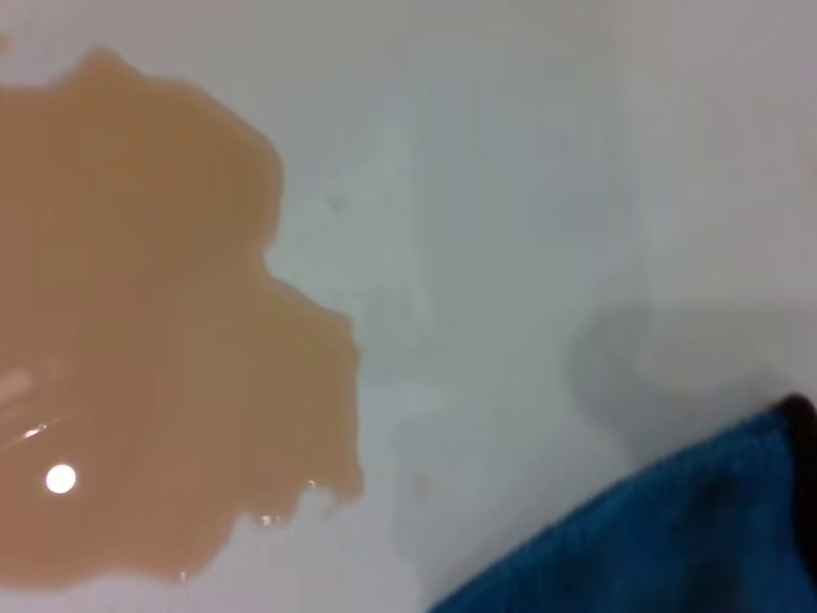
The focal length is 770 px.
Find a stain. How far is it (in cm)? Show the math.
Pixel: (142, 332)
Edge pixels: (180, 83), (180, 572)
Size in the image = 572 - 83 = 489 px
Physical size ≈ 11.5 cm
Distance = focal length × physical size / size in the image = 770 × 11.5 / 489 = 18.1 cm
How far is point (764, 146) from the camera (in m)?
0.21
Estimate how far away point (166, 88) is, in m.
0.19
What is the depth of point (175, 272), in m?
0.18
